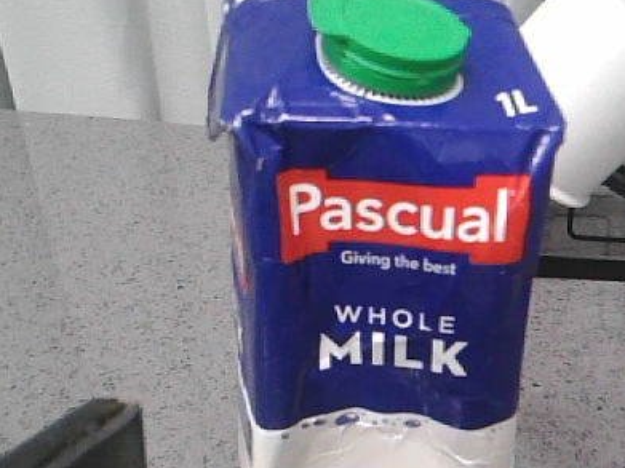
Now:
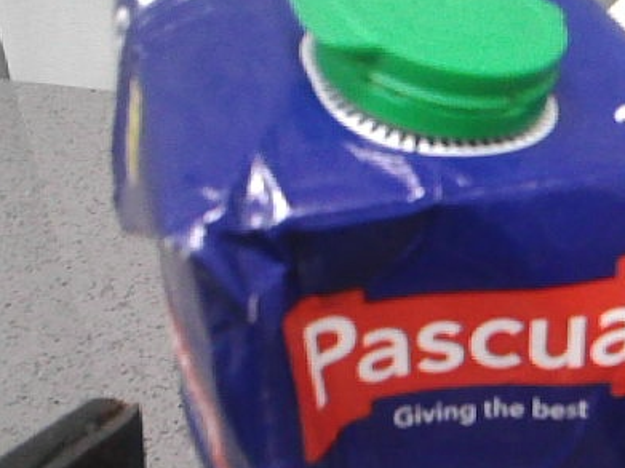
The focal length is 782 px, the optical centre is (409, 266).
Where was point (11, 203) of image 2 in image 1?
[28, 207]
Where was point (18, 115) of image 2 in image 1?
[26, 138]
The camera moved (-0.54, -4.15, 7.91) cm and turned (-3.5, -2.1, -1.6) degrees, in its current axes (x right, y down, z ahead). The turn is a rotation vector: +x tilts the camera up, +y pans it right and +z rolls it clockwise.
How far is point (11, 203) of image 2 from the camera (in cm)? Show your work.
Match in image 1: (28, 207)
Lens distortion: small
Without the rotation = (28, 207) rotated by (3.5, 2.1, 1.6) degrees = (63, 150)
Shift in y = 150 - 203 = -53 px
Pixels from centre = 150 - 266 = -116 px
Depth = (focal length * move down - pixels from centre * move ahead) / shift = (782 * (-4.15) - (-116) * 7.91) / (-53) = (-3245.3 - (-917.56)) / (-53) = -2327.74 / (-53) = 43.9 cm
